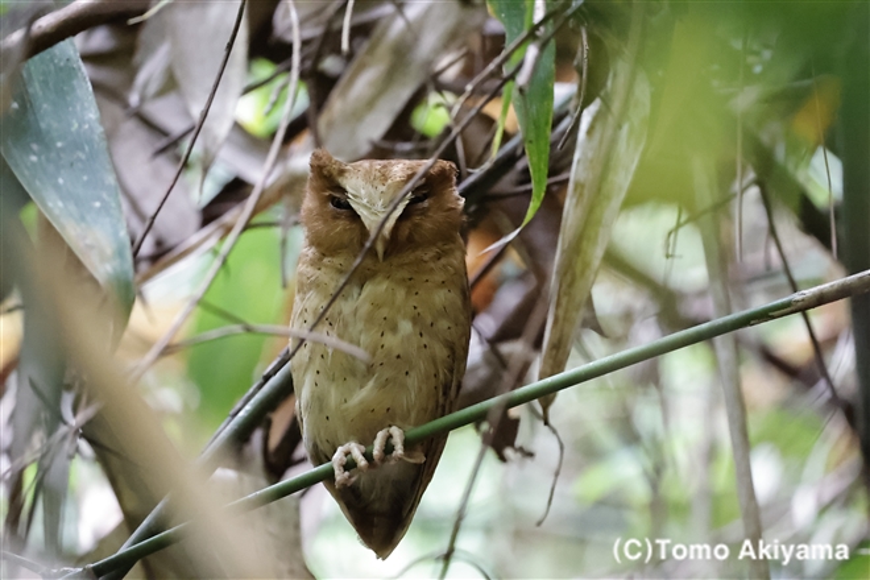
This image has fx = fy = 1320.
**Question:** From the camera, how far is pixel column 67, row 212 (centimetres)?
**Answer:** 49.2 centimetres.

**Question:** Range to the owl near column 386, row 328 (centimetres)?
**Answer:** 58.9 centimetres.

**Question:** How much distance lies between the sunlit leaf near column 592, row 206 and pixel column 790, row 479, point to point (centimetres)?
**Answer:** 29.6 centimetres.

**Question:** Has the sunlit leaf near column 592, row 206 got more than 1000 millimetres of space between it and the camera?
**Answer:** No.

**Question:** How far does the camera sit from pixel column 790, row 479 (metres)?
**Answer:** 0.744 metres.

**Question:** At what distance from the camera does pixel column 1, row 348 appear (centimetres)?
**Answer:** 66.1 centimetres.

